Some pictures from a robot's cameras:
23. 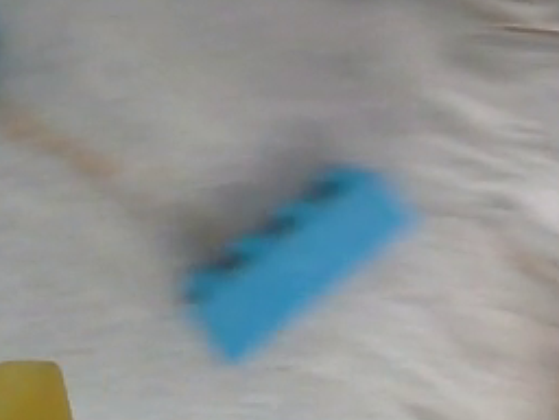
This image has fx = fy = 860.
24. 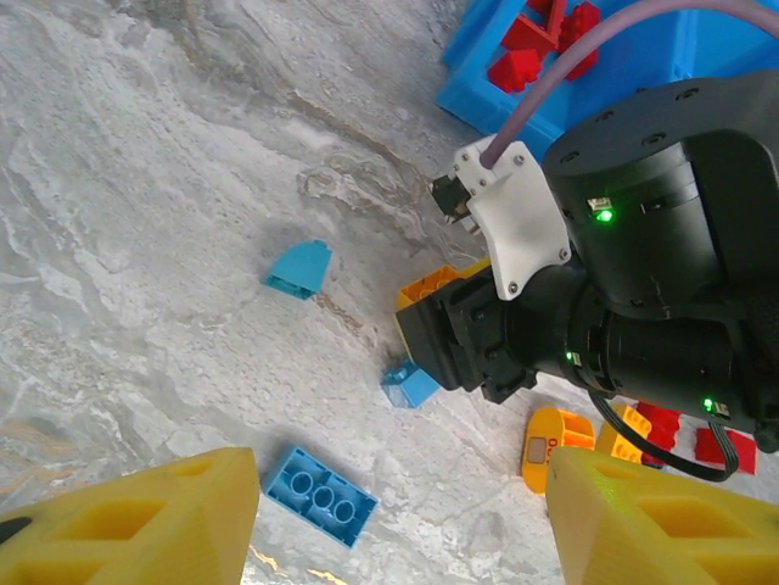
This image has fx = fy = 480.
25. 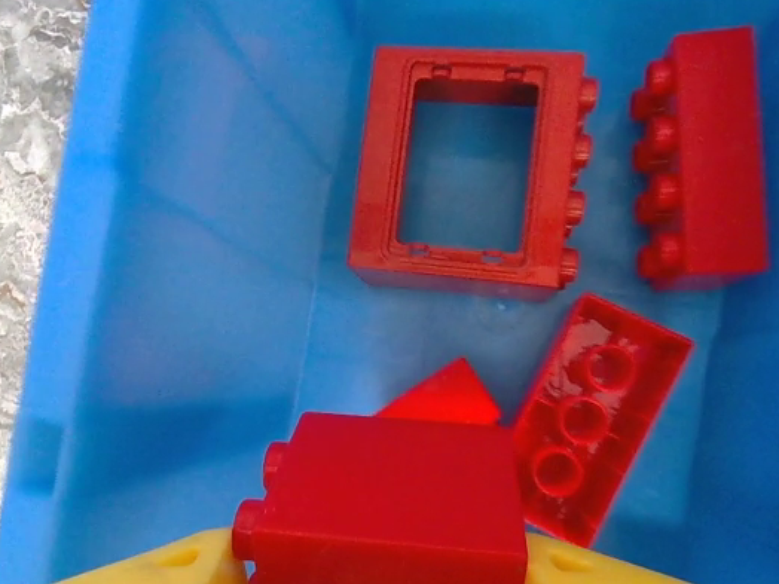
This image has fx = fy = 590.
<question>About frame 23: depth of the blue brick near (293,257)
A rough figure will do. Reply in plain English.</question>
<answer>23 cm or so.</answer>
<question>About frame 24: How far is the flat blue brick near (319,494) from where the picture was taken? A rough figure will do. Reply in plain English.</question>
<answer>28 cm from the camera.</answer>
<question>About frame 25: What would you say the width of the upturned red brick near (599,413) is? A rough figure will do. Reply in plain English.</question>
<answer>It's about 3 cm across.</answer>
